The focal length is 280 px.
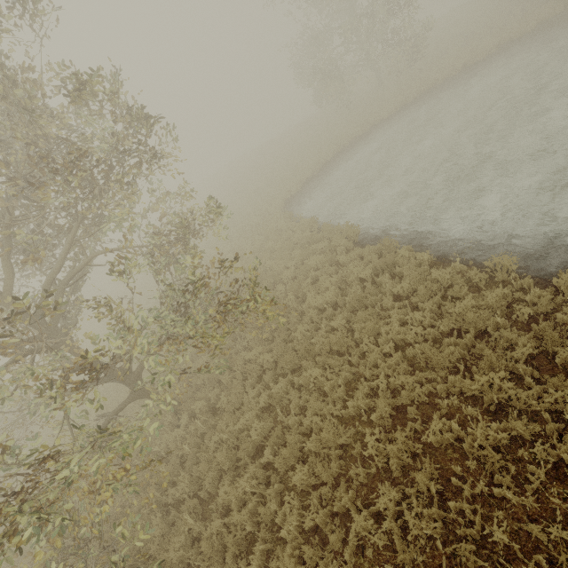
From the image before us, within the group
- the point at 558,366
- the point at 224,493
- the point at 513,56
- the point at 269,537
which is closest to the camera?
the point at 558,366

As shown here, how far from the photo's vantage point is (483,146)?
1212 centimetres

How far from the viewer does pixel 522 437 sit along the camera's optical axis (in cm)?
493

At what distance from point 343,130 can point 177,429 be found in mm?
25066

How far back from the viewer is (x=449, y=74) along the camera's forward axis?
65.4ft

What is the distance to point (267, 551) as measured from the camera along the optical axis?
584cm

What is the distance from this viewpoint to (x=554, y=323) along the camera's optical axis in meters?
5.87

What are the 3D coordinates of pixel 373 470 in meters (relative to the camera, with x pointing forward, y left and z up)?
(5.69, -1.79, -3.74)

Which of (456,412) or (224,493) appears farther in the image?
(224,493)

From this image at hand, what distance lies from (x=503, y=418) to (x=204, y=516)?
717 cm

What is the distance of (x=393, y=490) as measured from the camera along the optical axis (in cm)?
521

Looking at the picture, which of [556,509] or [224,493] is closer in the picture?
[556,509]

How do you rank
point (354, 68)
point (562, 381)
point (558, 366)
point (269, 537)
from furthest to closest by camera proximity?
1. point (354, 68)
2. point (269, 537)
3. point (558, 366)
4. point (562, 381)

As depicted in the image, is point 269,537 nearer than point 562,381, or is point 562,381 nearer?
point 562,381

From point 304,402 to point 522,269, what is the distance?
653 centimetres

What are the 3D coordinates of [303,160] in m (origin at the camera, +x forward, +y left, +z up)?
(23.94, -1.61, 10.44)

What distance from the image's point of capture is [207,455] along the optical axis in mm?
7613

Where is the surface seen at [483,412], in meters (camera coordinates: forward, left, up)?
(5.49, -3.85, -2.48)

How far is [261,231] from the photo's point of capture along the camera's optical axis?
17500 mm

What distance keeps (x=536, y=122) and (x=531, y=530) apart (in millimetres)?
13930

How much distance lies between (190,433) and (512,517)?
7655 mm

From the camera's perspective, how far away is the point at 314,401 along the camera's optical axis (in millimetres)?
7371
